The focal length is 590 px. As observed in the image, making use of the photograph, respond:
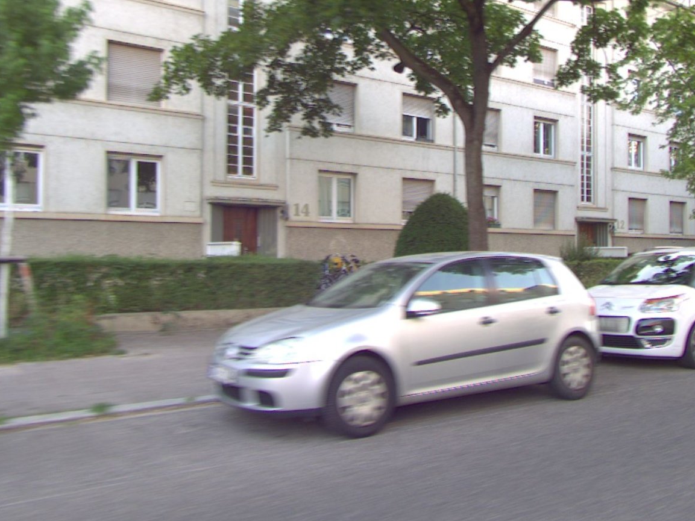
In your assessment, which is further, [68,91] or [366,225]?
[366,225]

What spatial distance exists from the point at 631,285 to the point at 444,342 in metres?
4.45

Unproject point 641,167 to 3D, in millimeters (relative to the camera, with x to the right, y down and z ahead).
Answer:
(14665, -4505, 30259)

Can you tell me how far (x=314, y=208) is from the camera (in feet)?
65.7

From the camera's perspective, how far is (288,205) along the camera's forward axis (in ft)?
63.2

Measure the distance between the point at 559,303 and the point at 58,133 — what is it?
14008 millimetres

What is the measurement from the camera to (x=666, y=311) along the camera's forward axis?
25.9ft

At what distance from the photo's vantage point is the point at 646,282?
842cm

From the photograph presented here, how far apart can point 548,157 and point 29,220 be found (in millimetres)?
20704

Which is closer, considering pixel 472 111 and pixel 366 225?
pixel 472 111

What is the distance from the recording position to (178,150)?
677 inches

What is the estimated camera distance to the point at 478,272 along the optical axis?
5.70 metres

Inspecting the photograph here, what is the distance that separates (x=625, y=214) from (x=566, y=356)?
87.4 feet

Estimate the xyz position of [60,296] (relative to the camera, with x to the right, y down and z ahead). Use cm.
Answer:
(-457, 55, 926)

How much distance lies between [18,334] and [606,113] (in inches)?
1103

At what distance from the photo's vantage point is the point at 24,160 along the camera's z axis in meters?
19.8

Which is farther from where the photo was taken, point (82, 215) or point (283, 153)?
point (283, 153)

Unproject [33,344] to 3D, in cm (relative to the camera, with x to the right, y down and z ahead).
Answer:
(-421, 108, 780)

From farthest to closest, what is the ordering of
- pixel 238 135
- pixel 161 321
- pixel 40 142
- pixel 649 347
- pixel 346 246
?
pixel 346 246 > pixel 238 135 > pixel 40 142 > pixel 161 321 > pixel 649 347

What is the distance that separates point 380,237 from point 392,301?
16.2 meters

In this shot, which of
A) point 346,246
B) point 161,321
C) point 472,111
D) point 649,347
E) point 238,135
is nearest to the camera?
point 649,347

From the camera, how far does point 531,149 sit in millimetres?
26143

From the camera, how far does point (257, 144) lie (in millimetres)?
18949
